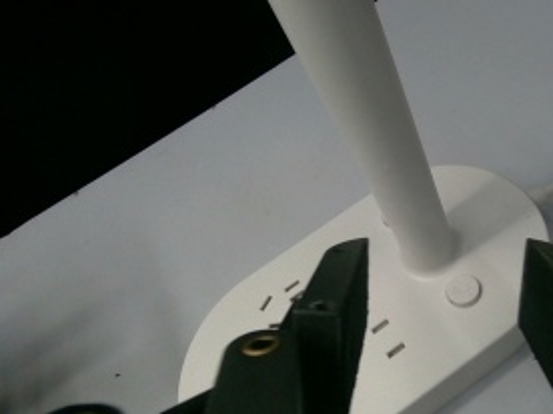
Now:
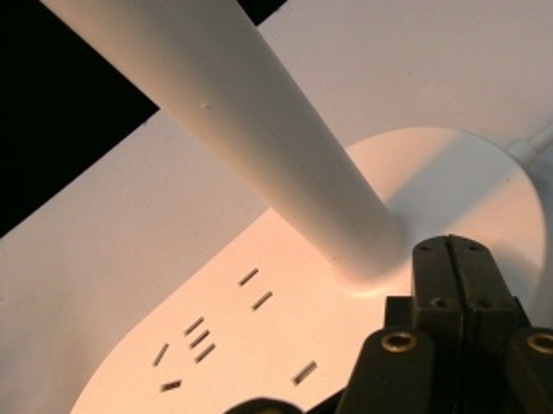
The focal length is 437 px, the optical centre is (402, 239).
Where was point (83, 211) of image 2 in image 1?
[159, 176]
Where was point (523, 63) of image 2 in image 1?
[544, 121]
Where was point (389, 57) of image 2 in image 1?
[437, 92]
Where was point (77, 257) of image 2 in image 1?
[157, 216]
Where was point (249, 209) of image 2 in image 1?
[315, 200]
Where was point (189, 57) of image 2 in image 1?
[390, 144]
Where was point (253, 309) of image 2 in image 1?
hidden
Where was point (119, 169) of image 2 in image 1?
[191, 145]
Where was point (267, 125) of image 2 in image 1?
[411, 177]
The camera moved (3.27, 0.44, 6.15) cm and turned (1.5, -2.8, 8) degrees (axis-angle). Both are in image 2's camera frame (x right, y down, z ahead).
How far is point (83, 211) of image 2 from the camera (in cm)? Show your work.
Match in image 1: (159, 176)
Lens distortion: small
Corrected for the turn = (159, 176) rotated by (-1.5, 2.8, -8) degrees = (181, 221)
Parallax in x = 181 - 83 = 98 px
Pixels from centre = 181 - 402 = -221 px
Depth = (focal length × move right - pixels from centre × move ahead) / parallax = (437 × 3.27 - (-221) × 6.15) / 98 = (1428.99 - (-1359.15)) / 98 = 2788.14 / 98 = 28.5 cm
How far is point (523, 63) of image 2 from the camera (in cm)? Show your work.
Match in image 1: (544, 121)
Lens distortion: small
Corrected for the turn = (544, 121) rotated by (-1.5, 2.8, -8) degrees = (549, 111)
Parallax in y = 111 - 63 = 48 px
Pixels from centre = 111 - 239 = -128 px
Depth = (focal length × move down - pixels from centre × move ahead) / parallax = (437 × 0.44 - (-128) × 6.15) / 48 = (192.28 - (-787.2)) / 48 = 979.48 / 48 = 20.4 cm
